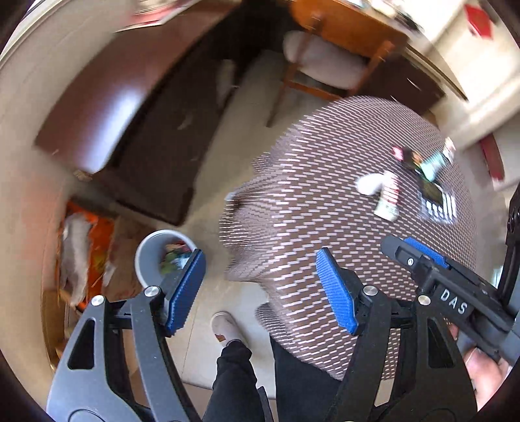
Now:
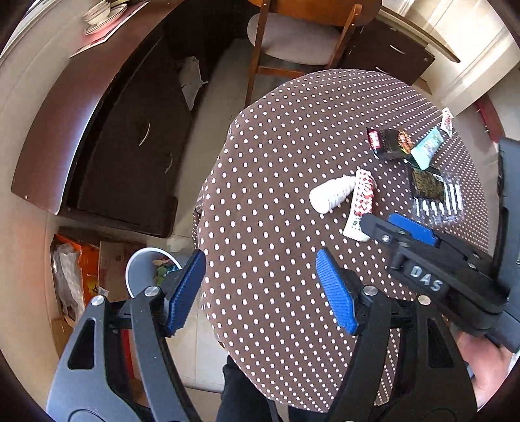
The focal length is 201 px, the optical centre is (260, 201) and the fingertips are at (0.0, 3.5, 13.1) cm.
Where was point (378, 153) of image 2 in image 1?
[399, 162]
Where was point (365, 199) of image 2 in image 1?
[392, 191]
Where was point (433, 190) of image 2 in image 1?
[435, 195]
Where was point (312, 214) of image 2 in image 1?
[355, 196]
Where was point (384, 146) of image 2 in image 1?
[404, 159]
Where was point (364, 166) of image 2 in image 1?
[390, 169]
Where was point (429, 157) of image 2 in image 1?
[434, 173]
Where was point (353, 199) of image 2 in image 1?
[383, 190]
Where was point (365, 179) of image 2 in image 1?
[392, 178]
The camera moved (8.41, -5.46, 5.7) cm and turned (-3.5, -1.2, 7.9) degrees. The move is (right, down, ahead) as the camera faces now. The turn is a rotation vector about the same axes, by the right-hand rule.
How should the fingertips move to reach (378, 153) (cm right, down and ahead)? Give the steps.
Match in image 1: (399, 162)
Lens distortion: too large to triangulate
Depth by eye ≈ 20.5 cm
Right of the camera ≈ 14.0 cm
Down from the camera ≈ -5.8 cm
Offset = (right, down, depth) - fingertips = (14.0, -5.8, 20.5) - (0.0, 3.5, 13.1) = (14.0, -9.3, 7.4) cm
Between the fingers? no
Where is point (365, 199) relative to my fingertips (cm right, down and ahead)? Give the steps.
Match in image 1: (392, 191)
Lens distortion: too large to triangulate
Depth by eye ≈ 18.9 cm
Right of the camera ≈ 10.9 cm
Down from the camera ≈ -0.2 cm
Offset = (right, down, depth) - fingertips = (10.9, -0.2, 18.9) - (0.0, 3.5, 13.1) = (10.9, -3.7, 5.8) cm
Between the fingers? no
